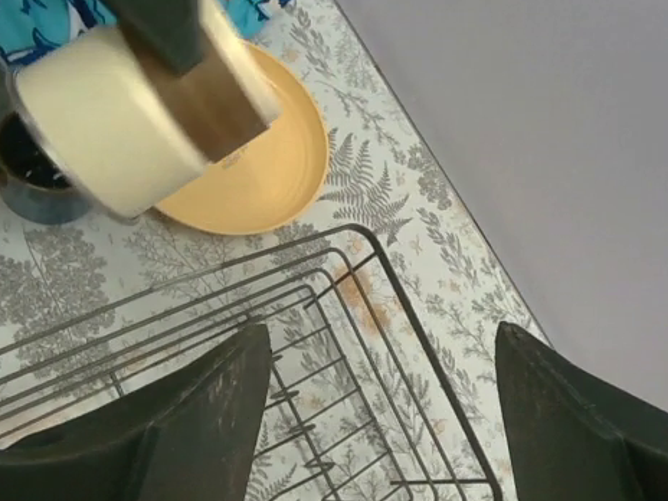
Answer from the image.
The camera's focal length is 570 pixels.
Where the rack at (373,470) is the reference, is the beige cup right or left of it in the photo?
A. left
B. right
A.
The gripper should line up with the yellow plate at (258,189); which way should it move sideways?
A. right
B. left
B.
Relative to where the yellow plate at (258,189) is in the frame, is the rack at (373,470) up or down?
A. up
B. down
B.
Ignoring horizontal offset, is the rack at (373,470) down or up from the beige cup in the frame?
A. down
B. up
A.
